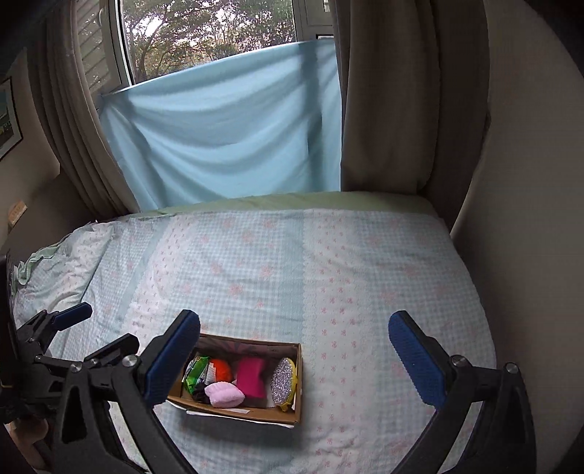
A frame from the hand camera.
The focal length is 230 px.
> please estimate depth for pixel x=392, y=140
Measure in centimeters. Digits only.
68.0
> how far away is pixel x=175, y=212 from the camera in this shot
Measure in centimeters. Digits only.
93.2
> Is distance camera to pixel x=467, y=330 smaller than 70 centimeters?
Yes.
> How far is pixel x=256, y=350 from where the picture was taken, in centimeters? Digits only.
46.1
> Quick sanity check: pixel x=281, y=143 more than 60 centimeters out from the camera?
Yes.
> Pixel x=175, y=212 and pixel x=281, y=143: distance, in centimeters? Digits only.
59.1
